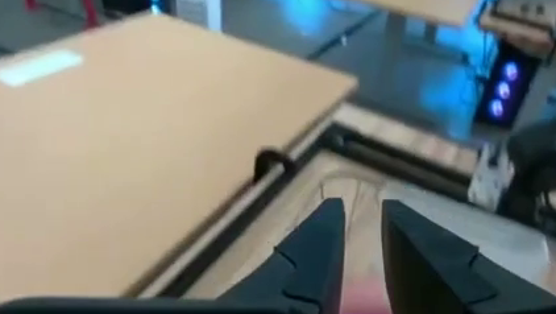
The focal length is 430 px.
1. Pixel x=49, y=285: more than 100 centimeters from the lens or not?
No
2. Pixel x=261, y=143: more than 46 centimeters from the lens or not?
Yes
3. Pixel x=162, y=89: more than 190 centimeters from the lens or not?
No
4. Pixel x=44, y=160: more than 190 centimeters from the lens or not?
No
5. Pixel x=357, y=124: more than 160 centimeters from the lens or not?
No
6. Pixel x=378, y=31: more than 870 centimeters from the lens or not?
No
